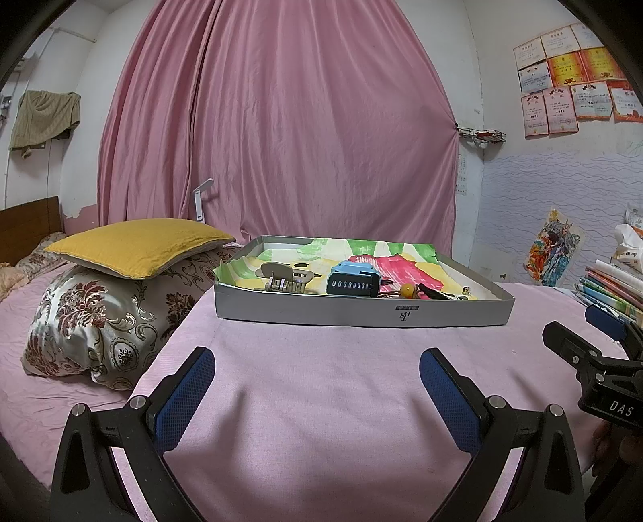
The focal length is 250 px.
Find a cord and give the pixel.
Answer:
(408, 290)

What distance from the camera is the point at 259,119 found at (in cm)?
115.0

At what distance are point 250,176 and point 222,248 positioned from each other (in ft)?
1.896

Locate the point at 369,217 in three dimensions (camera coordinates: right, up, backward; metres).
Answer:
(0.290, 0.355, -1.347)

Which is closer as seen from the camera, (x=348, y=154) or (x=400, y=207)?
(x=348, y=154)

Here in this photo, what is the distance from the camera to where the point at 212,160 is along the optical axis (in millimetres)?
1253

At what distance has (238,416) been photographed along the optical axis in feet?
0.403

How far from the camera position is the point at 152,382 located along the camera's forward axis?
13.0cm

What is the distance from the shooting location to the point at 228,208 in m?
1.355

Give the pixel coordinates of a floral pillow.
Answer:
[101,325]

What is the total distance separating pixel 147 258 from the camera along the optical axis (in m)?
0.401

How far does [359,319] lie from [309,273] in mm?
79

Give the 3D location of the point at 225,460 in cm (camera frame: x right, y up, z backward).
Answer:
(-4.6, -9.1, -9.3)

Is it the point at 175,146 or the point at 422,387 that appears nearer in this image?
the point at 422,387

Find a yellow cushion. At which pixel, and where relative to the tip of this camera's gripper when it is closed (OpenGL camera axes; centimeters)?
[137,245], offset (-38.8, 10.9, -29.5)

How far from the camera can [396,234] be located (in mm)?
1393

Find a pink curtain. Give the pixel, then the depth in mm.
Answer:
(281,121), 1160 mm

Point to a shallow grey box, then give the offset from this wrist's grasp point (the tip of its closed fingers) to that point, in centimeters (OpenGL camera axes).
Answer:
(362, 313), offset (4.1, 0.4, -9.2)

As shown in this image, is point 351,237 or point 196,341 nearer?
point 196,341

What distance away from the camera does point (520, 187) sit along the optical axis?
950 mm

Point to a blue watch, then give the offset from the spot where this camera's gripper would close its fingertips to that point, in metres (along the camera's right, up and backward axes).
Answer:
(354, 280), offset (0.030, 0.034, -0.072)

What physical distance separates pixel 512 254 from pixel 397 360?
4.478 ft

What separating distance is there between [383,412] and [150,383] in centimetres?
15.5
